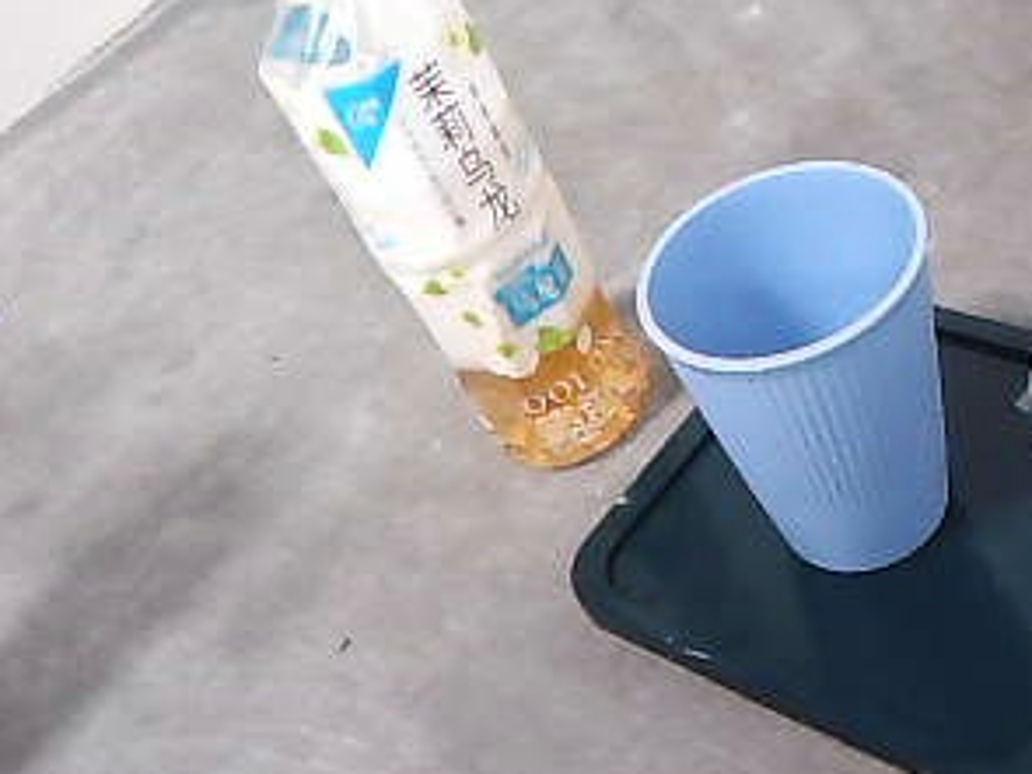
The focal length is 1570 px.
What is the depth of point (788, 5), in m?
0.711
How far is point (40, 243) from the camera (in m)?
0.787
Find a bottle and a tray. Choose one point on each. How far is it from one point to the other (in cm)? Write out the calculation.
Bottle: pixel (383, 75), depth ≈ 42.9 cm
Tray: pixel (981, 667), depth ≈ 45.4 cm
Gap across the image ≈ 23.3 cm
Depth gap = 45.4 - 42.9 = 2.5 cm
Straight-line distance = √(gap across the image² + depth gap²) = √(23.3² + 2.5²) = 23.4 cm
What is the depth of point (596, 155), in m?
0.684
